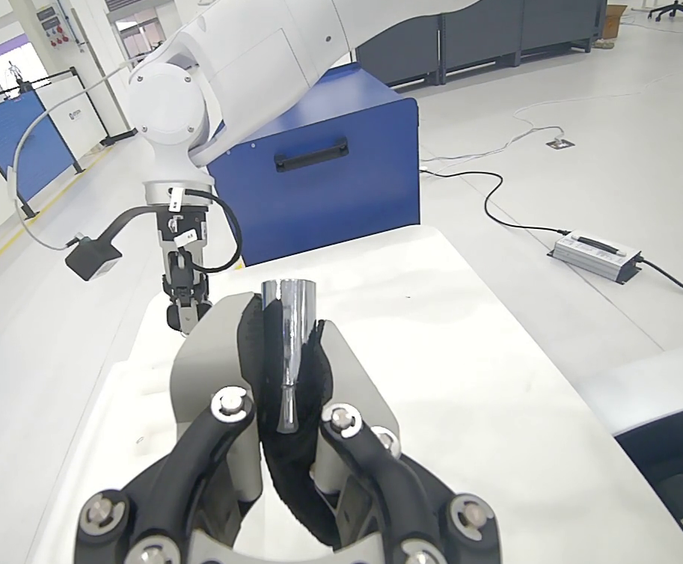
Seen from the camera, of the lock seen at (x=296, y=315) and the spot at pixel (x=598, y=497) the further one is the spot at pixel (x=598, y=497).
Measured from the camera, the spot at pixel (x=470, y=146) is two hundred sixty-nine centimetres away.
Given the spot at pixel (x=452, y=520) and the spot at pixel (x=17, y=88), the farther one from the lens is the spot at pixel (x=17, y=88).
